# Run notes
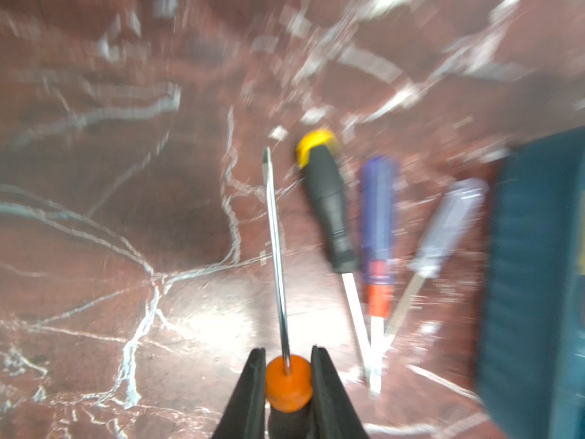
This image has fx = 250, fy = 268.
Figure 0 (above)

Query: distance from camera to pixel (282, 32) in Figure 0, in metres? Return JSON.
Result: {"value_m": 0.160}
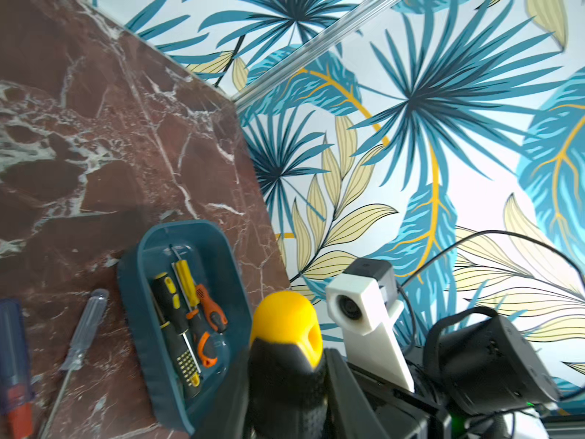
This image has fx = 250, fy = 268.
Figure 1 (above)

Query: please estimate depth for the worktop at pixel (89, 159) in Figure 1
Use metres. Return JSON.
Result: {"value_m": 0.316}
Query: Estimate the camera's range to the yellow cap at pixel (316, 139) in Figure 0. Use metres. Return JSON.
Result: {"value_m": 0.147}
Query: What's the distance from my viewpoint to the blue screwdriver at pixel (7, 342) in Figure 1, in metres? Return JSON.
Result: {"value_m": 0.197}
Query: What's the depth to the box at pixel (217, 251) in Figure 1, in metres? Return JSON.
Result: {"value_m": 0.414}
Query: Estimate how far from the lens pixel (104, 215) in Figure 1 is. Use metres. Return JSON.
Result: {"value_m": 0.312}
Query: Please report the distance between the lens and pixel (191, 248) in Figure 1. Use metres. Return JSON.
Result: {"value_m": 0.412}
